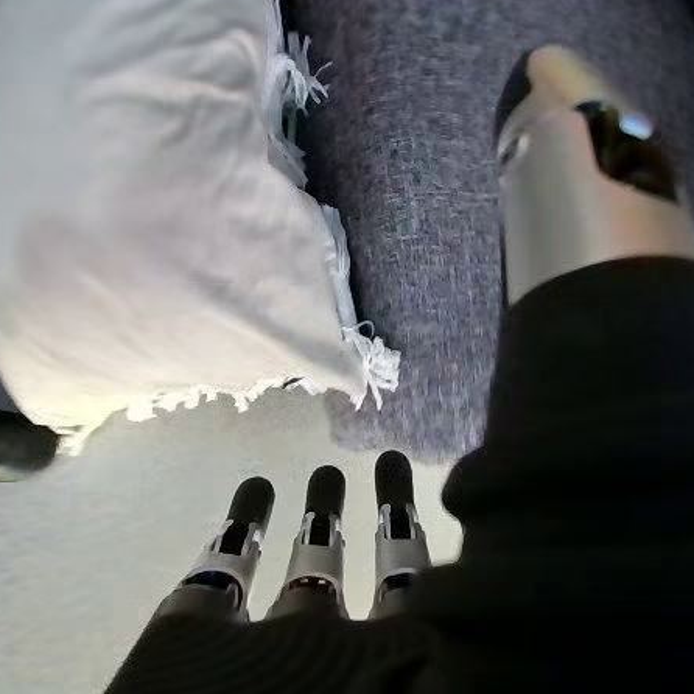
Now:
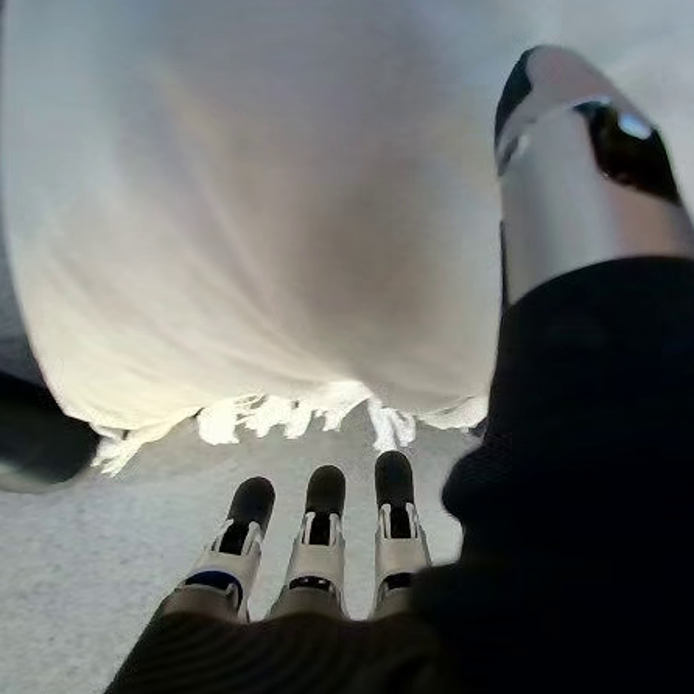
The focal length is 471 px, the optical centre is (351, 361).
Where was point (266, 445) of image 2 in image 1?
[171, 417]
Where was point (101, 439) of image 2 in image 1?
[60, 436]
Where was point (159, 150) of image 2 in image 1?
[90, 321]
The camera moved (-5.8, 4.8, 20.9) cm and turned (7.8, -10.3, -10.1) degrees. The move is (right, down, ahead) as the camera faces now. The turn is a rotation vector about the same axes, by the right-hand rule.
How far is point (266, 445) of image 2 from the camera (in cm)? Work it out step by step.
In image 1: (171, 417)
Lens distortion: small
Corrected for the turn = (171, 417) rotated by (-7.8, 10.3, 10.1) degrees = (248, 454)
Disparity in x = 248 - 266 = -18 px
Pixels from centre = 248 - 351 = -103 px
Depth = (focal length * move right - pixels from centre * move ahead) / disparity = (471 * (-5.8) - (-103) * 20.9) / (-18) = (-2731.8 - (-2152.7)) / (-18) = -579.1 / (-18) = 32.2 cm
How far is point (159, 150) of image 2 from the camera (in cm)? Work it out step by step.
In image 1: (90, 321)
Lens distortion: small
Corrected for the turn = (90, 321) rotated by (-7.8, 10.3, 10.1) degrees = (197, 351)
Disparity in y = 351 - 150 = 201 px
Pixels from centre = 351 - 361 = -10 px
Depth = (focal length * move down - pixels from centre * move ahead) / disparity = (471 * 4.8 - (-10) * 20.9) / 201 = (2260.8 - (-209)) / 201 = 2469.8 / 201 = 12.3 cm
